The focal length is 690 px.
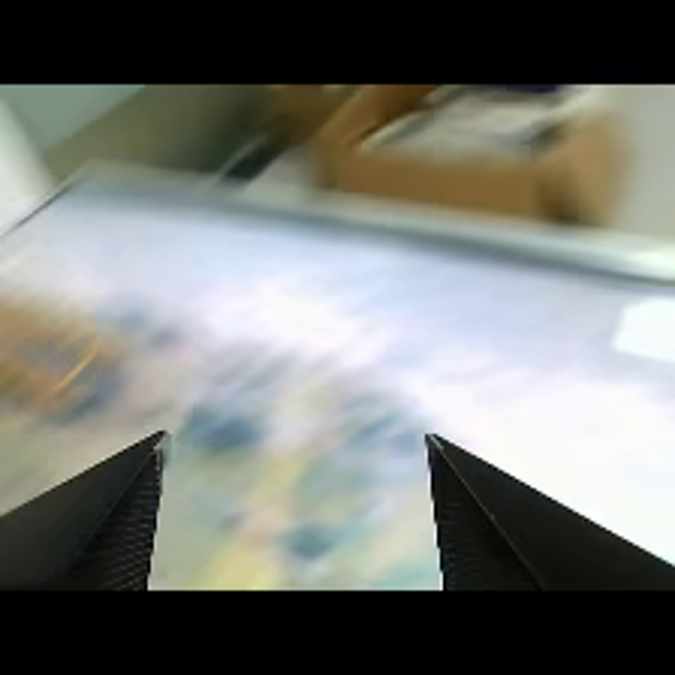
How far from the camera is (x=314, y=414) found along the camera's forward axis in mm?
703

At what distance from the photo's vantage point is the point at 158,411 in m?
0.747

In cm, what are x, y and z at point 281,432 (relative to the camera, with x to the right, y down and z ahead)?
(-1.1, 5.8, 69.3)

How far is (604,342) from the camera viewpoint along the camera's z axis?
2.344ft

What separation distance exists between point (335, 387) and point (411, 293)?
0.581 ft

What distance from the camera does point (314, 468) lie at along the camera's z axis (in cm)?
65.2

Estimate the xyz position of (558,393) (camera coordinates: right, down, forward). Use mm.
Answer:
(258, 18, 671)

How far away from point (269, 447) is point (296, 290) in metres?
0.259

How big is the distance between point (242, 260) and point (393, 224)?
20.9 cm

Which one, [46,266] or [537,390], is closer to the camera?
[537,390]

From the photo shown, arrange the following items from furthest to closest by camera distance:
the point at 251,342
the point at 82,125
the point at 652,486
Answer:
1. the point at 82,125
2. the point at 251,342
3. the point at 652,486

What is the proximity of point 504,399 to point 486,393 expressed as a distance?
0.019m

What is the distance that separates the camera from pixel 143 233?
3.403ft

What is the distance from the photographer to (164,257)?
3.200 feet

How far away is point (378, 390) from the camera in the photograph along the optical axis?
2.344 ft

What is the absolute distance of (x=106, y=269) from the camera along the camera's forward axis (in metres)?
0.973

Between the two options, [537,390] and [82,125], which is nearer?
[537,390]

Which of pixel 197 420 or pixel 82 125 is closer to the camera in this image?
pixel 197 420

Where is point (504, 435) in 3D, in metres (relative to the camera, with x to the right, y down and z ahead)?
(0.196, 0.057, 0.641)

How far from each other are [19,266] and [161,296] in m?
0.262

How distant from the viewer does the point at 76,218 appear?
1.105m

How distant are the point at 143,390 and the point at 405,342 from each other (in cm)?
29.9

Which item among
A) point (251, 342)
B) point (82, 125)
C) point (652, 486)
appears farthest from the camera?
point (82, 125)
